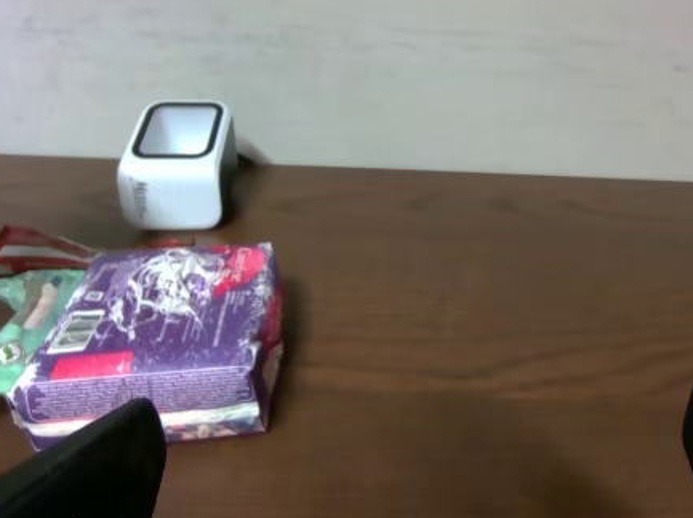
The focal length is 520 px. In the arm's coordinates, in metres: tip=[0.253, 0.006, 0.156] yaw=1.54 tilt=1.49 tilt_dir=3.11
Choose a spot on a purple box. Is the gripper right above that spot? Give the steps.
Purple box: at (165, 336)
Spot straight below the gripper: below the picture
Error right in the picture ≈ -0.127 m
Error up in the picture ≈ 0.146 m
Picture right, in the arm's axes = (cos(yaw), sin(yaw)) = (cos(1.54), sin(1.54)) = (0.031, 1.000)
Picture up, in the arm's axes = (-sin(yaw), cos(yaw)) = (-1.000, 0.031)
Move = error right * picture right + error up * picture up = -0.127 * (0.031, 1.000) + 0.146 * (-1.000, 0.031) = (-0.150, -0.122) m
Target = tip + move = (0.253, 0.006) + (-0.150, -0.122) = (0.103, -0.116) m
Distance to move = sqrt((-0.150)^2 + (-0.122)^2) = 0.193 m
Lined up (within 0.02 m)? 0.193 >= 0.02, so no
